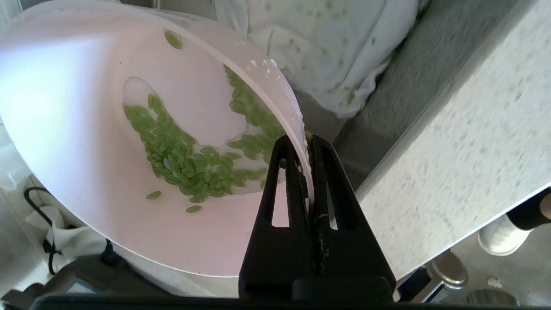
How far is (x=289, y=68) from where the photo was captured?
1.416 ft

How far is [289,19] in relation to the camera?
1.295 ft

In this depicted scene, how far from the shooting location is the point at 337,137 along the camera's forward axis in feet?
1.589

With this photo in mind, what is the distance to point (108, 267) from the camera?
0.535 metres

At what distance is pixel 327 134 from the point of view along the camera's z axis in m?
0.489

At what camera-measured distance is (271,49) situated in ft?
1.360

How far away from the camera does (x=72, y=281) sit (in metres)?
0.490

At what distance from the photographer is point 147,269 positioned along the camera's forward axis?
21.76 inches

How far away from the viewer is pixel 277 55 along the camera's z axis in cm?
41.8

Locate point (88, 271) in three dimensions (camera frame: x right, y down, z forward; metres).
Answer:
(-0.346, 0.219, 0.509)
